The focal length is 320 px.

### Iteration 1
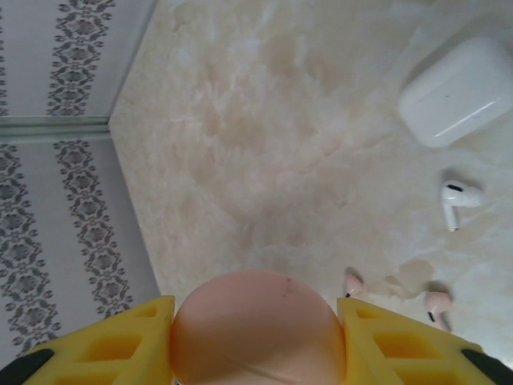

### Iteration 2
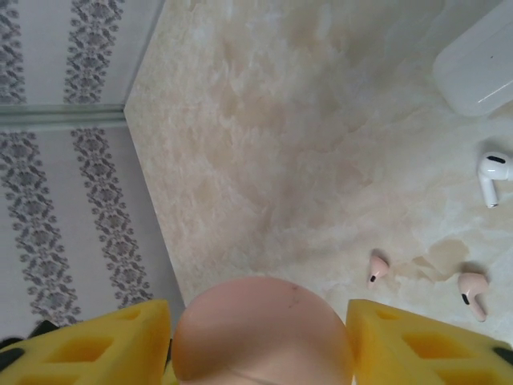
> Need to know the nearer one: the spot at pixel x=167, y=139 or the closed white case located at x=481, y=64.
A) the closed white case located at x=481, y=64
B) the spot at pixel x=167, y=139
A)
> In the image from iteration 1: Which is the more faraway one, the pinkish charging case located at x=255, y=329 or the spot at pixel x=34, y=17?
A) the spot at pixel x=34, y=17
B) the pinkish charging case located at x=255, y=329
A)
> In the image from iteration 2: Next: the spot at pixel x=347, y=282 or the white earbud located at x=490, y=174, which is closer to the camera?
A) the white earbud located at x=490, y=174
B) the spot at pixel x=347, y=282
A)
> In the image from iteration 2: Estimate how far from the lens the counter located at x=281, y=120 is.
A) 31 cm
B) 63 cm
A)
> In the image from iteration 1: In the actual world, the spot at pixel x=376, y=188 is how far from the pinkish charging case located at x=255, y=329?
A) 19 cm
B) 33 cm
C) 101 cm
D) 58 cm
A)
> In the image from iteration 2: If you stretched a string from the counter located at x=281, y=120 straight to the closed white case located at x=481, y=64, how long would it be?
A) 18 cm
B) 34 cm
A)
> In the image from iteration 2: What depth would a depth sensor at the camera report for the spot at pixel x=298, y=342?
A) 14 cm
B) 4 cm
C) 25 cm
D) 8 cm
D)
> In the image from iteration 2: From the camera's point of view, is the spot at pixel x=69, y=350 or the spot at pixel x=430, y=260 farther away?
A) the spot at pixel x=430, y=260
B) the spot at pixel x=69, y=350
A)
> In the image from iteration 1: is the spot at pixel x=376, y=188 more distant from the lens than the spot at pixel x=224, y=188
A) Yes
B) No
B)
